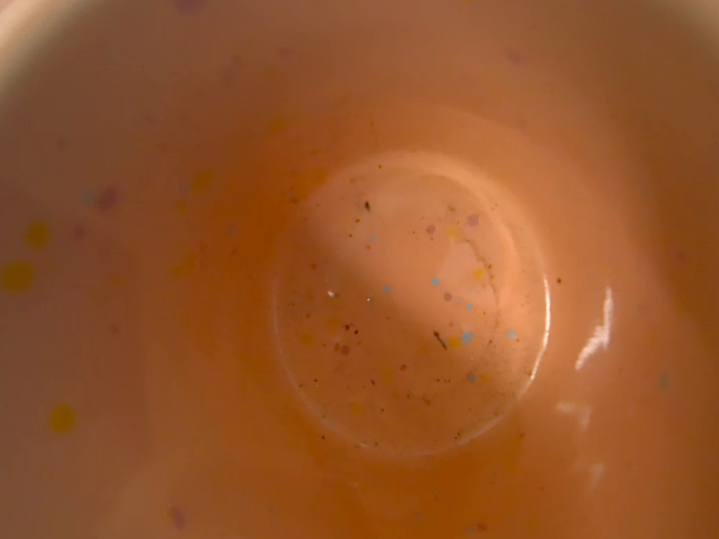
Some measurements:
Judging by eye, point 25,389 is 5.5 cm from the camera.
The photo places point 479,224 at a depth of 11.6 cm.
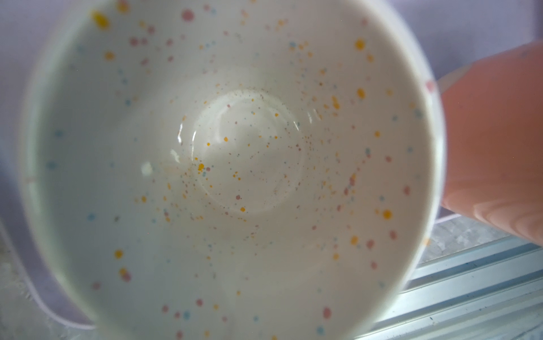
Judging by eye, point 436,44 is 13.3 cm from the camera.
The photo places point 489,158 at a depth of 8.1 cm.
